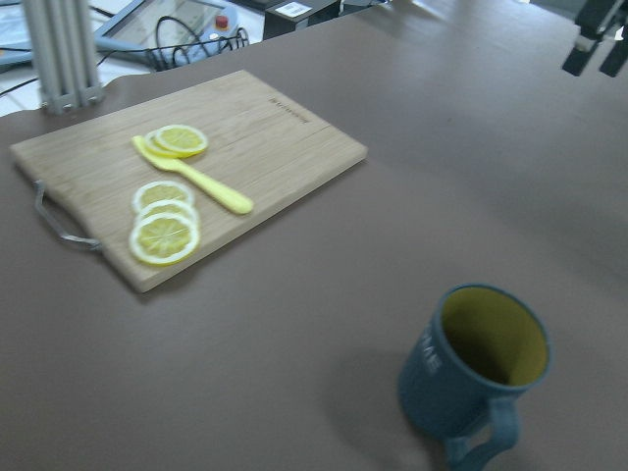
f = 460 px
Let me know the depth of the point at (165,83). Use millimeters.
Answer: 681 millimeters
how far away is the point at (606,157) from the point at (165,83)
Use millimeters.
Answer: 715 millimeters
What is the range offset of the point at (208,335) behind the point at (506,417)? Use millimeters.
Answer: 90 millimeters
